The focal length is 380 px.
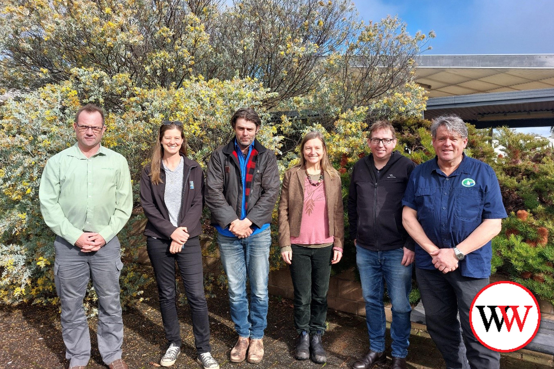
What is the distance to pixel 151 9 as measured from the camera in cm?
691

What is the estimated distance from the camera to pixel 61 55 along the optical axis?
6633 millimetres

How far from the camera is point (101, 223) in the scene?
9.92ft

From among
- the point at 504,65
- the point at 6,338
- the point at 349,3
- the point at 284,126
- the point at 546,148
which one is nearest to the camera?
the point at 6,338

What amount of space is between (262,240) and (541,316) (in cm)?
260

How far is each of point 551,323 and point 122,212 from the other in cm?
356

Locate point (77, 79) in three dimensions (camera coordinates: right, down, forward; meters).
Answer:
(-3.23, -1.71, 6.10)

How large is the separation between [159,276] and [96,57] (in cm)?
466

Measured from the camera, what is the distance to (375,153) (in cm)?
309

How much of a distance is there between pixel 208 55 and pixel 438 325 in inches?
242

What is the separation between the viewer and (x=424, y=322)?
313 centimetres

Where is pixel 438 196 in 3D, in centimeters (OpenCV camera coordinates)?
(111, 8, 258)

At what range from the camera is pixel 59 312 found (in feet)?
14.0

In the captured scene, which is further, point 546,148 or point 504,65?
point 504,65

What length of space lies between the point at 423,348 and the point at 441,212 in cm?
165

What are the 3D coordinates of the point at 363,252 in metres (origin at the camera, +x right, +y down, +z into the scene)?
(0.72, 0.56, 3.12)

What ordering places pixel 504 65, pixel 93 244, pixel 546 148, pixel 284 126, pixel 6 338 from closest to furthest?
pixel 93 244
pixel 6 338
pixel 546 148
pixel 284 126
pixel 504 65

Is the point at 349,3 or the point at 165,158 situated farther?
the point at 349,3

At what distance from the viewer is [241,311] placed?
10.9 ft

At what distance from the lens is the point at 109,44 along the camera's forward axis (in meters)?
5.88

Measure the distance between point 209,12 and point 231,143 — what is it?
16.1 feet

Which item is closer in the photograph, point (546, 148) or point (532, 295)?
point (532, 295)

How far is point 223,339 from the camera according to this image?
12.0ft
